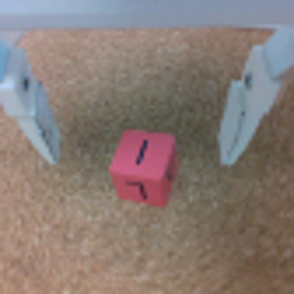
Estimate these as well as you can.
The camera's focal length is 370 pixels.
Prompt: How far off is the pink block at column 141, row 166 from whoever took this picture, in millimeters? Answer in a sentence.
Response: Along the camera's viewing axis, the pink block at column 141, row 166 is 226 millimeters out.

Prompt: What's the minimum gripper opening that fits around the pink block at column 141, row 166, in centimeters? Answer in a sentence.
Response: Edge to edge, the pink block at column 141, row 166 spans 3.7 centimeters.

